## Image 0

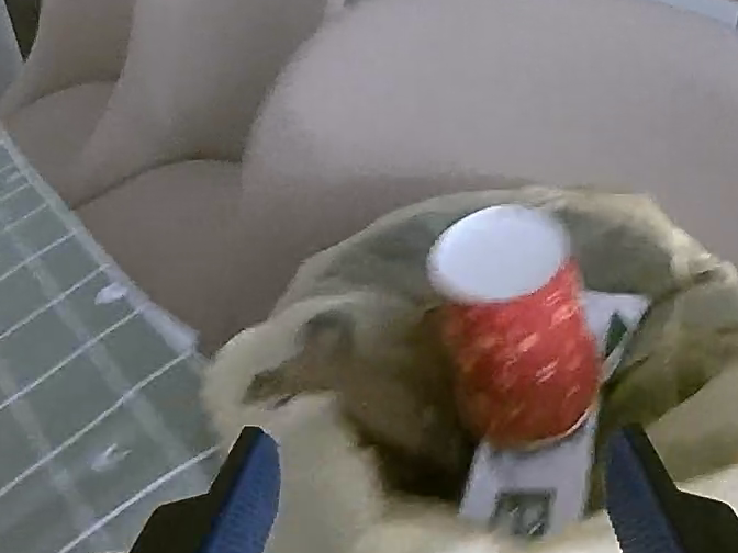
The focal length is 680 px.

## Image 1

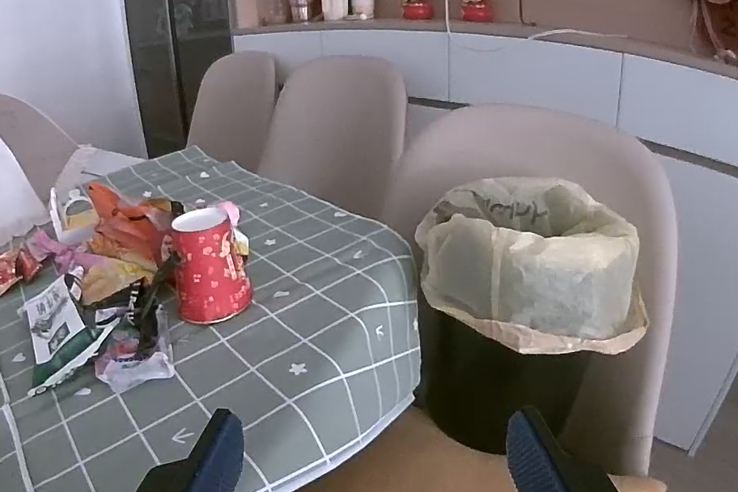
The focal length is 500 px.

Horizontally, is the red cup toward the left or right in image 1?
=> left
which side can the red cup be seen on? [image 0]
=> right
